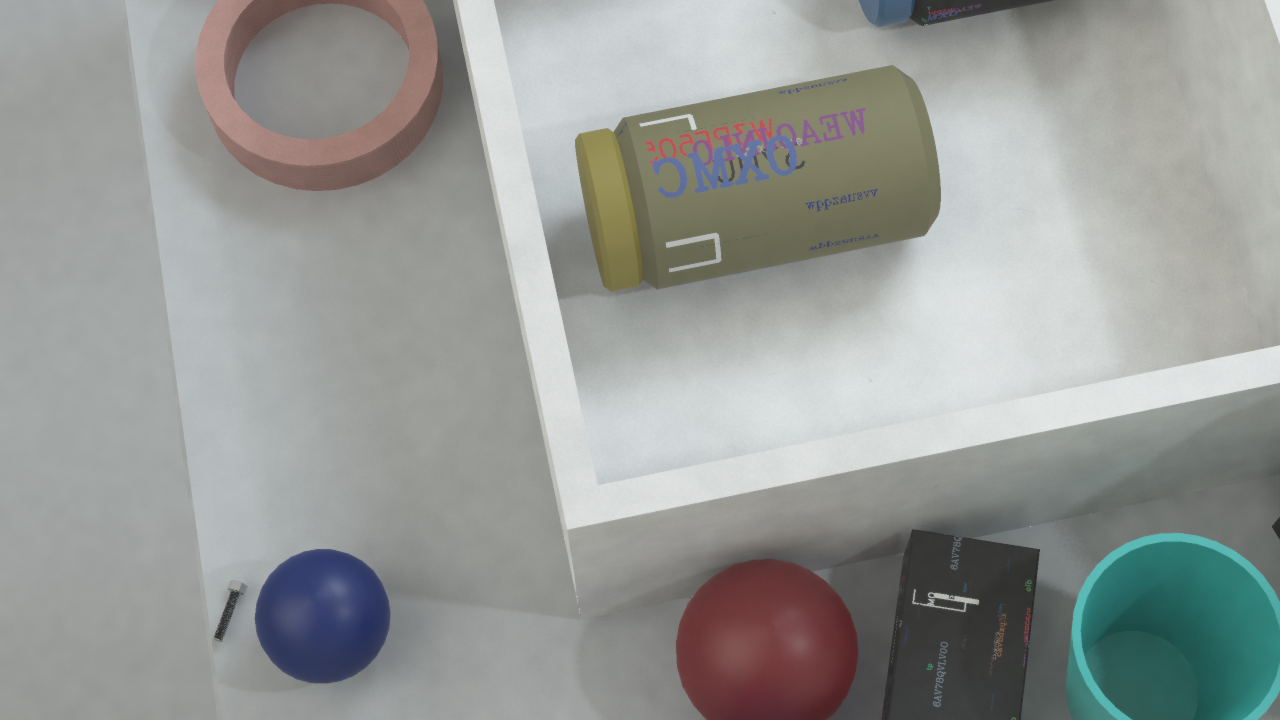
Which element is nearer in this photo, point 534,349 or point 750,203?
point 534,349

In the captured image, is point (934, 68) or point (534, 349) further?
point (934, 68)

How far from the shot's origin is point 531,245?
0.814 meters

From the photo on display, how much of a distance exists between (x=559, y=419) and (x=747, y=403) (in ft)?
0.471

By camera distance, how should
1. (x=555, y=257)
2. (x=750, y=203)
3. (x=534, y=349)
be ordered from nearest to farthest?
1. (x=534, y=349)
2. (x=750, y=203)
3. (x=555, y=257)

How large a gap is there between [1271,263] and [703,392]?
0.737ft

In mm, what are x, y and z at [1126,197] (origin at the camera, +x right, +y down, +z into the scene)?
(198, -66, 946)

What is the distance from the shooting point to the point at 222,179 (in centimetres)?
95.8

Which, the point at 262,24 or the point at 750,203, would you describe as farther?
the point at 262,24

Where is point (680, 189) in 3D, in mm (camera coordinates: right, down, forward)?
(15, -64, 877)

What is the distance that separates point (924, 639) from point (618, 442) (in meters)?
0.147

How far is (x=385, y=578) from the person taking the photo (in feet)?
2.940

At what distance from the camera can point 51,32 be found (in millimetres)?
1692

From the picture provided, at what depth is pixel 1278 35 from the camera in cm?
83.9

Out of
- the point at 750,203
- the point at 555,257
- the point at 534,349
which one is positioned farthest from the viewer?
the point at 555,257

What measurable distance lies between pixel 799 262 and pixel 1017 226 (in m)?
0.090

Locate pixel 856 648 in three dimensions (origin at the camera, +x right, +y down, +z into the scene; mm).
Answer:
(78, 104, 841)

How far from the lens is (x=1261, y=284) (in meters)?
0.910

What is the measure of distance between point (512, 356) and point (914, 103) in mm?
188

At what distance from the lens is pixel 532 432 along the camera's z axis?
0.917m

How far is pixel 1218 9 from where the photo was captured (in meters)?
0.896

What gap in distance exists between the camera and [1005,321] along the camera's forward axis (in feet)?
3.041

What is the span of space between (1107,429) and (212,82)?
39.1 centimetres
